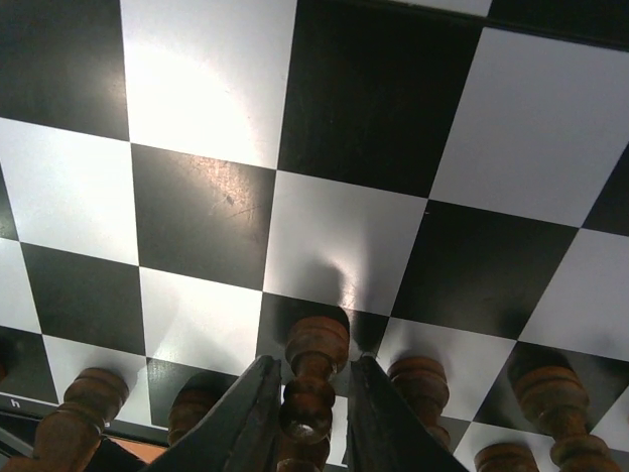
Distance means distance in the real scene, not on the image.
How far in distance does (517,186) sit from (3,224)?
4.66 inches

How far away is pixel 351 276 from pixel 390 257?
1.0 centimetres

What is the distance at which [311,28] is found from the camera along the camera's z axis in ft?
0.22

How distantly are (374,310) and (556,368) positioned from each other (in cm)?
4.8

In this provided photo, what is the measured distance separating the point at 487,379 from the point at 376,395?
0.156ft

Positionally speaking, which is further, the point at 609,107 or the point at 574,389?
the point at 574,389

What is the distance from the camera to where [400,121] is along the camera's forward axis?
0.241ft

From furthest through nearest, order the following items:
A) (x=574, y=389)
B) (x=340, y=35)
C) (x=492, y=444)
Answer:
(x=492, y=444)
(x=574, y=389)
(x=340, y=35)

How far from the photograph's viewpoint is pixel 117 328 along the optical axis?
0.11 m

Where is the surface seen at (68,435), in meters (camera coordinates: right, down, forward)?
(-0.064, 0.052, 0.102)

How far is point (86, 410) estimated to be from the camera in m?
0.11

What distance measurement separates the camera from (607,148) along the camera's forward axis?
0.07 m

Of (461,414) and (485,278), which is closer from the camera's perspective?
(485,278)

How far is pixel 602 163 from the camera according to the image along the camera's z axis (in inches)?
2.88

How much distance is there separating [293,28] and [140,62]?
3.0 cm

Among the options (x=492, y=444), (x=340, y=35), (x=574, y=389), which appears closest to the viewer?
(x=340, y=35)

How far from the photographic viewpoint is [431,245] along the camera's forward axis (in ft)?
0.28

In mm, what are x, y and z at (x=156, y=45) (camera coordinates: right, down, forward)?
(-29, -35, 72)

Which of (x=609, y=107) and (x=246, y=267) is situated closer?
(x=609, y=107)

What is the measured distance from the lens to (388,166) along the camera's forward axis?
7.8cm

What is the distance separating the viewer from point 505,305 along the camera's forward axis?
3.55 inches

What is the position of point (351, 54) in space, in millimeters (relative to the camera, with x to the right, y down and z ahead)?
(6, -32, 69)

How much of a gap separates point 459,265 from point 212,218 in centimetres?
5.6
